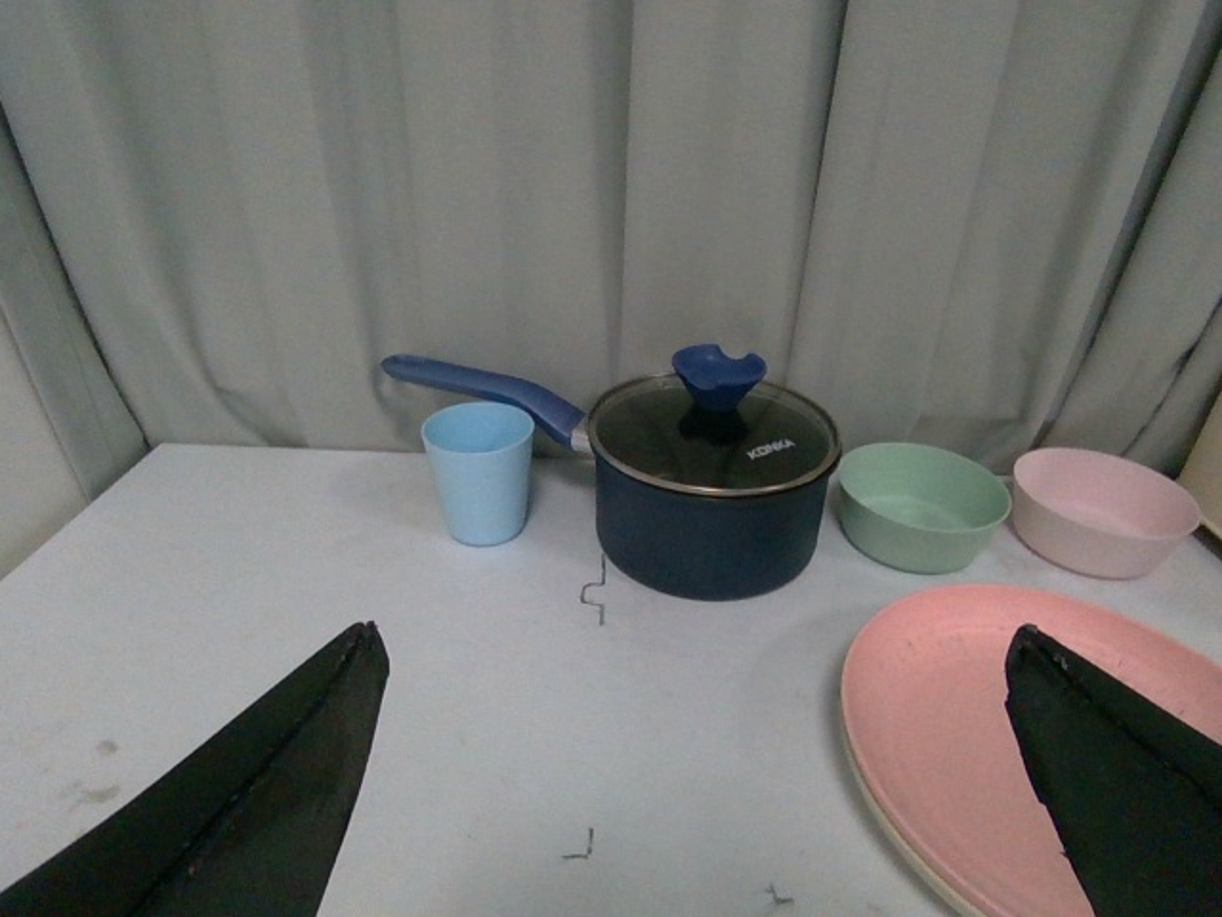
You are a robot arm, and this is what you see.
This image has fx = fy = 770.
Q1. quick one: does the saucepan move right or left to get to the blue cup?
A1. Left

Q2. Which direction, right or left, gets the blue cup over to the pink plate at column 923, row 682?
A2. Right

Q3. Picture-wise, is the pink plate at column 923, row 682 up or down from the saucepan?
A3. Down

